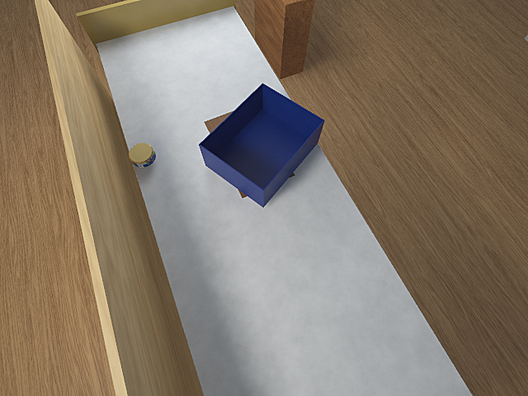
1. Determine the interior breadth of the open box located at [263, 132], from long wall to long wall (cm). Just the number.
25
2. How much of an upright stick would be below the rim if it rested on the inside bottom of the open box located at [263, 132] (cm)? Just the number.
13
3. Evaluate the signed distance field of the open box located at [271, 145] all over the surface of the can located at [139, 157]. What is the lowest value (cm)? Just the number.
18
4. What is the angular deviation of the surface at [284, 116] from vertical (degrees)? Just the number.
1
